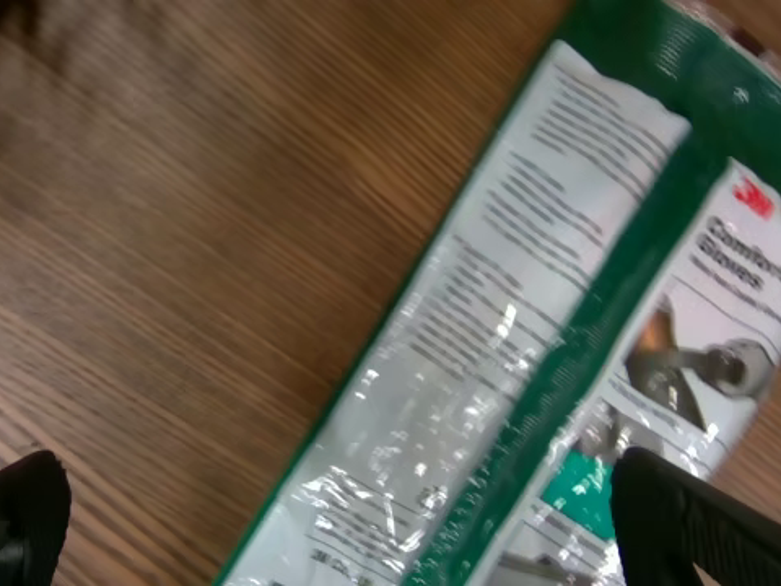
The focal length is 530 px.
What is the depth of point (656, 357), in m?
0.173
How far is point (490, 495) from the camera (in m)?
0.167
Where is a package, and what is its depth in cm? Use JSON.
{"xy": [622, 277], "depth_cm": 17.3}
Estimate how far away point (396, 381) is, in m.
0.162
